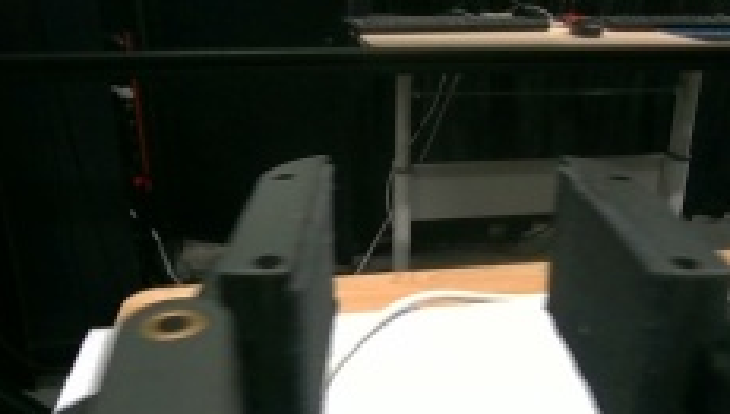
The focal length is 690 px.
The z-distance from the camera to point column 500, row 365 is 0.38 m.
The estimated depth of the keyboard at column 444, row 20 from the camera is 1.58 m.
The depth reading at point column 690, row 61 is 1.21 m.
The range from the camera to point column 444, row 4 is 1.89 m.
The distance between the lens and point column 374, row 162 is 2.27 m.
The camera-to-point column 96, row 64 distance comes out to 1.08 m.
